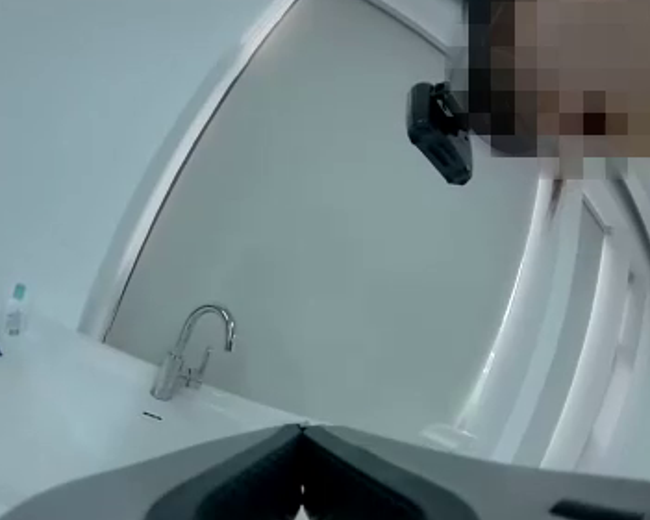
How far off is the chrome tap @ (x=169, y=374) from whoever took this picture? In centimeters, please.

53.1 cm

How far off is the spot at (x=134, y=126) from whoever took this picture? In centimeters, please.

60.5 cm

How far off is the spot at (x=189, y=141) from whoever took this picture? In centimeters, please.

80.1 cm

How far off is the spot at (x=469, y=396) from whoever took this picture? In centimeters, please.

118.7 cm

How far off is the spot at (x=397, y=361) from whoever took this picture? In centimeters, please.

103.7 cm

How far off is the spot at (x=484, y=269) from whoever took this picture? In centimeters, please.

123.6 cm

